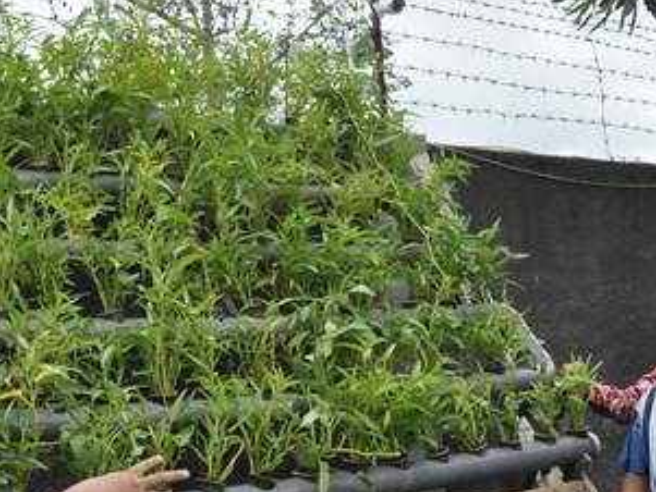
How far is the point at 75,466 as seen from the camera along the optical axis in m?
2.49

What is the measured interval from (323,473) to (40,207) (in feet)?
3.51

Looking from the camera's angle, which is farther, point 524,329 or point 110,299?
point 524,329

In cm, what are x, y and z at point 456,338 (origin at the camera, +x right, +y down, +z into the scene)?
(37, 27, 333)

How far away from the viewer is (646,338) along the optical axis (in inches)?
215

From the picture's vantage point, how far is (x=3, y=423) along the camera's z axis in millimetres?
2473

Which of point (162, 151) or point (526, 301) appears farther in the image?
point (526, 301)

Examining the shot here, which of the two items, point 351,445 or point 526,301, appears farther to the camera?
point 526,301

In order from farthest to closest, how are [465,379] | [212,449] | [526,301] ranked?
1. [526,301]
2. [465,379]
3. [212,449]

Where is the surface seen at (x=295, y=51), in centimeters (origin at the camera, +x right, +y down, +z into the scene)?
(-11, -66, 396)

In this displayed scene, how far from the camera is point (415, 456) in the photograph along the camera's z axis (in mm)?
2945

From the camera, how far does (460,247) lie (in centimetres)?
356

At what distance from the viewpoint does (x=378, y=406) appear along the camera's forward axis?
2870 millimetres

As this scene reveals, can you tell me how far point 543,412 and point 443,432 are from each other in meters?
0.38

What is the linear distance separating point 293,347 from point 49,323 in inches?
26.0

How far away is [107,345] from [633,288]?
334 cm

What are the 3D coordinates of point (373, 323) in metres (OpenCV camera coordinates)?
(0.12, 0.21, 3.16)

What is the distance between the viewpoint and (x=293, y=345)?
305cm

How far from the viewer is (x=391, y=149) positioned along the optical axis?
3.86 meters

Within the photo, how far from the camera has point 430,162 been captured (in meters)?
4.25

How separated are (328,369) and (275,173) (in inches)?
28.0

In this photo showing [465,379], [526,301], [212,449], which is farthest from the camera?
[526,301]

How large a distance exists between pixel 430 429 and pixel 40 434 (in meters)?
1.01
